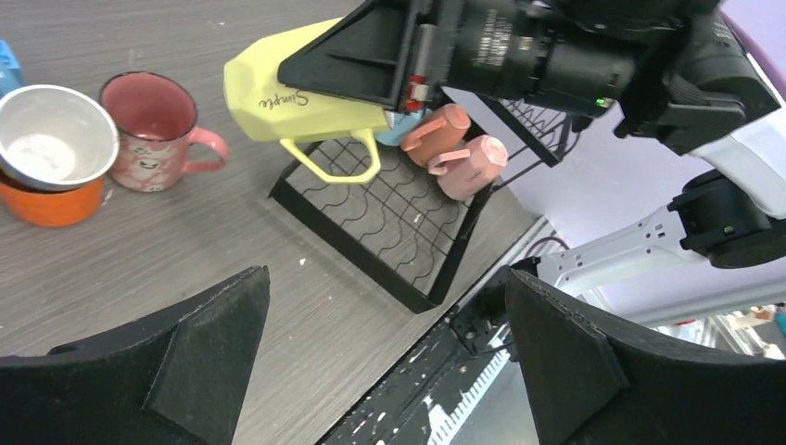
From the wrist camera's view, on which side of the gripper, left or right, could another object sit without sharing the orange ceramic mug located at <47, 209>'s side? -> right
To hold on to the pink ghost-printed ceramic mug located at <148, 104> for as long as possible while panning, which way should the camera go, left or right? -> left
